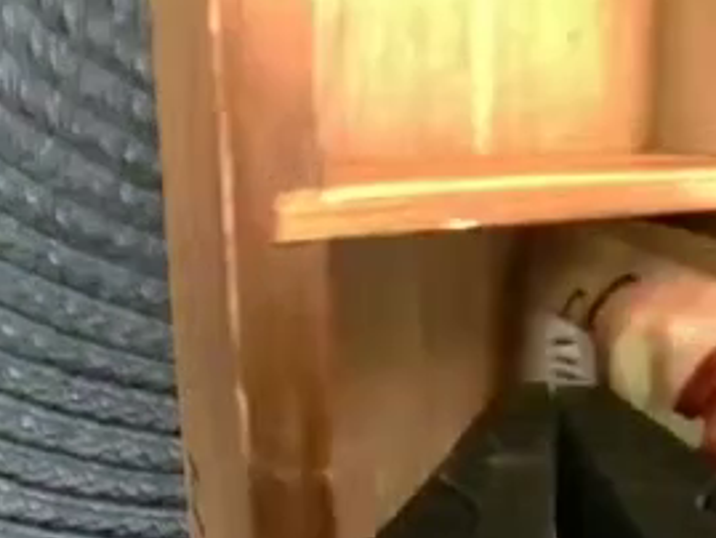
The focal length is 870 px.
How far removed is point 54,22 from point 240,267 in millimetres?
53

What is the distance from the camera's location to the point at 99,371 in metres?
0.118

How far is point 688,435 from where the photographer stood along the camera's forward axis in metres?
0.091

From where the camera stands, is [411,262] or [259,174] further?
[411,262]

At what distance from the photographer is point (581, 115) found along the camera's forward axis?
0.120 m

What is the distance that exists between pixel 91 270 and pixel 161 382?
0.018 metres

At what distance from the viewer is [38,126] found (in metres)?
0.111

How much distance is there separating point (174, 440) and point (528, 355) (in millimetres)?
50

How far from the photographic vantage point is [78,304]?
0.381ft

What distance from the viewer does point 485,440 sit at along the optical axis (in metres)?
0.083

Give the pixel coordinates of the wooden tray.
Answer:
(405,38)

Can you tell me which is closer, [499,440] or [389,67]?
[499,440]

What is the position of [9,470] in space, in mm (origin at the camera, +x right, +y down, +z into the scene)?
(-44, 26, 117)

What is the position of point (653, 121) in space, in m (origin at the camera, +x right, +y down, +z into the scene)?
(0.043, -0.022, 0.121)

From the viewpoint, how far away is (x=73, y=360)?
0.117m

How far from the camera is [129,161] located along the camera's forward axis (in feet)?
0.378

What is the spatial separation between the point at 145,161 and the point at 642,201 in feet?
0.212
